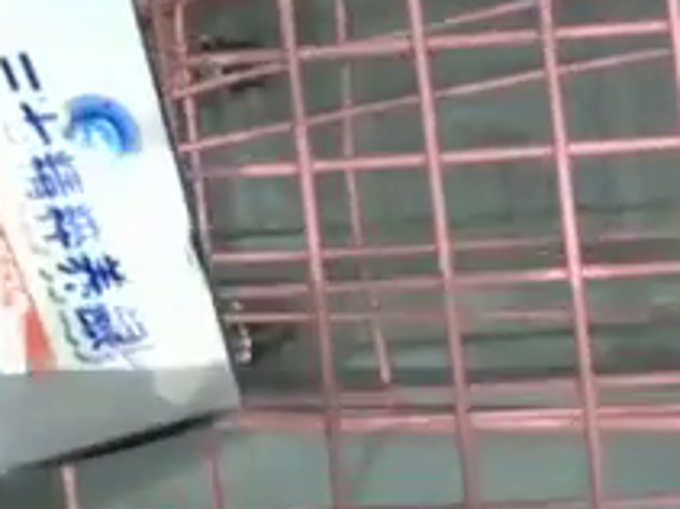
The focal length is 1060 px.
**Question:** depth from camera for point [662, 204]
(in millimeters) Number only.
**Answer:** 795

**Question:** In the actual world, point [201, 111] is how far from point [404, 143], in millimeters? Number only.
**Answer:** 148

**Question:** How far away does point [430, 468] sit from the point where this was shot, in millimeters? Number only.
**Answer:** 825

